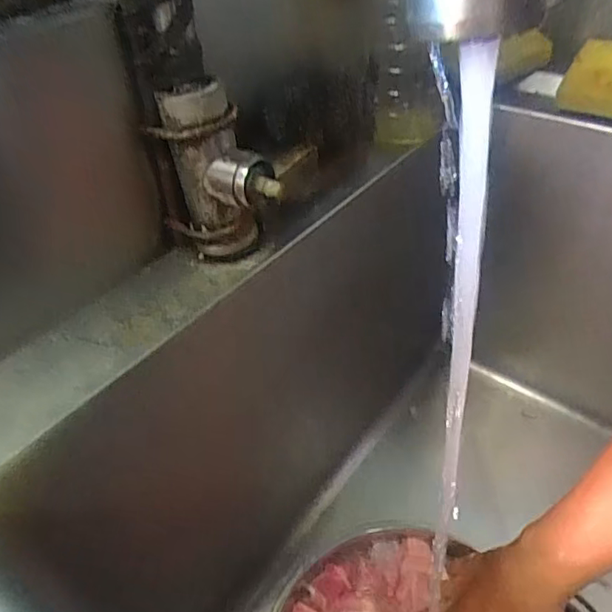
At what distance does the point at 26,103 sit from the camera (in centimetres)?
45.8

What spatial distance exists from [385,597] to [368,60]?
51.0 centimetres

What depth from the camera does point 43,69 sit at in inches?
16.83

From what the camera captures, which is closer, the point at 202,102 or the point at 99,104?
the point at 202,102

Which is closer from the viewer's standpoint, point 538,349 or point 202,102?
point 202,102

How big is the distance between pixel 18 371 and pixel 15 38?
0.257 metres

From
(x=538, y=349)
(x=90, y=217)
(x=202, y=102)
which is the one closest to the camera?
(x=202, y=102)

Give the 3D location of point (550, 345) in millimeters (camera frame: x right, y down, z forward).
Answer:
(342, 55, 737)

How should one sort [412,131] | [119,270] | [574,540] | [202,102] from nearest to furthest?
[202,102], [574,540], [412,131], [119,270]

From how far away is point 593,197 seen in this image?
587 mm

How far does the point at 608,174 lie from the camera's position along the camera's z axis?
56.1 cm

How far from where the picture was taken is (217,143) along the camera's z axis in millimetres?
349

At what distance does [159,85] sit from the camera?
33.9cm

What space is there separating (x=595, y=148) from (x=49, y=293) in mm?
641

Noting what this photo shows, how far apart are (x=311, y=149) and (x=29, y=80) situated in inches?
9.55

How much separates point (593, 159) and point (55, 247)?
1.972ft

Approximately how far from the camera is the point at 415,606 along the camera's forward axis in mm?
512

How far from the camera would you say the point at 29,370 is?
0.334 meters

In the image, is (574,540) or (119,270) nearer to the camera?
(574,540)

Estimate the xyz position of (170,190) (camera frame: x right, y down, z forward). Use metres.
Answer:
(-0.099, -0.084, 0.384)

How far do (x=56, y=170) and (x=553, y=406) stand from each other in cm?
71.5

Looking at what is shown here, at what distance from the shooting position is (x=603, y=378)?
0.701m

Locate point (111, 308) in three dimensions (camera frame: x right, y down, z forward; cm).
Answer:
(-13.7, 0.2, 37.2)
